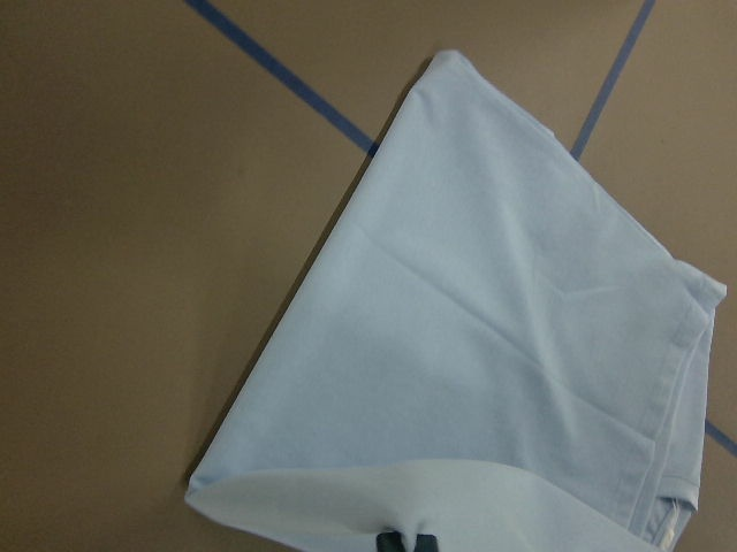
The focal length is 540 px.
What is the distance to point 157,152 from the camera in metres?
0.299

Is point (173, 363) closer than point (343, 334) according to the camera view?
Yes

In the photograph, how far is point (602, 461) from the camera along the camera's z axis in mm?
411

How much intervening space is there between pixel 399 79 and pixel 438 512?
0.904ft

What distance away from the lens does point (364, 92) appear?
0.353 m

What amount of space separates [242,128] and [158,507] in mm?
218

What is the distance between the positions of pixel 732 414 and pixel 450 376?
29.5 cm

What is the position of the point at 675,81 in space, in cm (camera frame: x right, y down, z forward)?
(27.5, -17.8, 47.9)

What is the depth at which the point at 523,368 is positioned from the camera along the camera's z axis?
388 mm

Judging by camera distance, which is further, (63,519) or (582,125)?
(582,125)

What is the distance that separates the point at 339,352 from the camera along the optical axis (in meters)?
0.333

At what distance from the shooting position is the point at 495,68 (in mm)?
398

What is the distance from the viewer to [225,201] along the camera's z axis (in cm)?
31.2

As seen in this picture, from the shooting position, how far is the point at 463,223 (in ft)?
1.236

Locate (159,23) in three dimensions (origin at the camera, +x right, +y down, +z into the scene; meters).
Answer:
(-0.119, -0.146, 0.304)

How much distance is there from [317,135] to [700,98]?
38.0 cm

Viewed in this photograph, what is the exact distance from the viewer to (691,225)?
472mm

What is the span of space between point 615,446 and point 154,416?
0.338 metres

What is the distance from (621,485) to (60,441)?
38.9cm

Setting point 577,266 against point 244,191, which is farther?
point 577,266

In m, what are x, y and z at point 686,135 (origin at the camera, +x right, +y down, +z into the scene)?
(0.286, -0.130, 0.480)

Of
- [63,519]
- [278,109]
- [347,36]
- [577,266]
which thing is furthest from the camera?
[577,266]

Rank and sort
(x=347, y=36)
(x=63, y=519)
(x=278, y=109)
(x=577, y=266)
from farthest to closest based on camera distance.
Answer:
1. (x=577, y=266)
2. (x=347, y=36)
3. (x=278, y=109)
4. (x=63, y=519)
